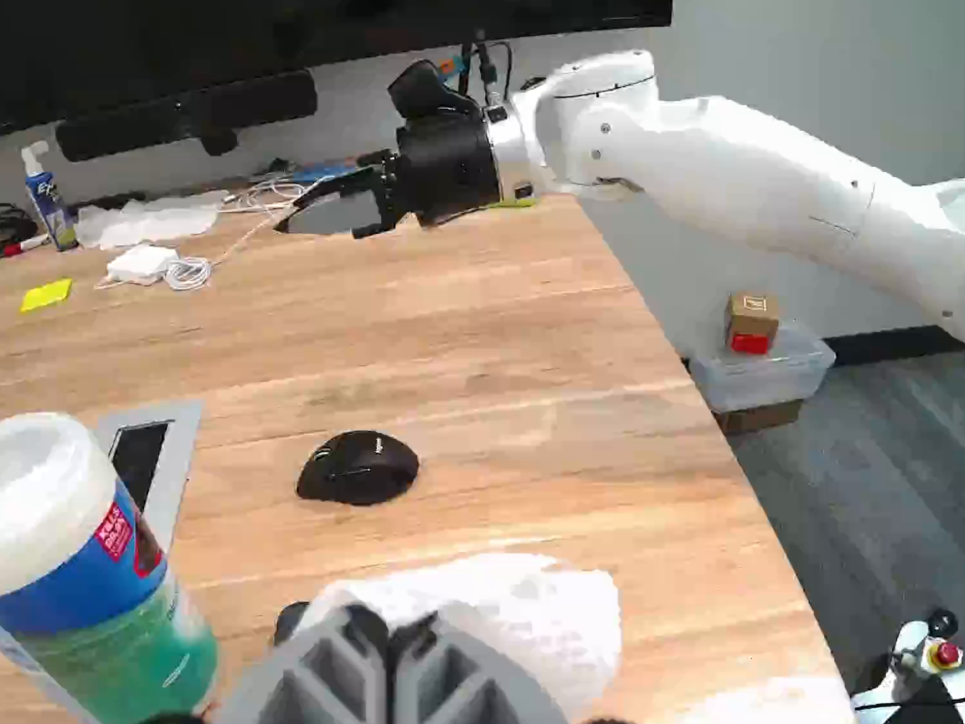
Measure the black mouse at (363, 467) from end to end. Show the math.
Physical size: about 9.6 cm
Endpoints: (307, 460), (416, 475)
Size in the image = sqrt((416 - 307)^2 + (475 - 460)^2) = 110 px
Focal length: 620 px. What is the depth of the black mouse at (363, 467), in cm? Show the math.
Depth = focal length * physical size / size in the image = 620 * 9.6 / 110 = 54.1 cm
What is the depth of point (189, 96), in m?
1.011
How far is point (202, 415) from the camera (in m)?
0.665
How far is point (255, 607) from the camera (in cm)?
47.5
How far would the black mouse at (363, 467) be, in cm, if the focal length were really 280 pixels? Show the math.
Depth = focal length * physical size / size in the image = 280 * 9.6 / 110 = 24.4 cm
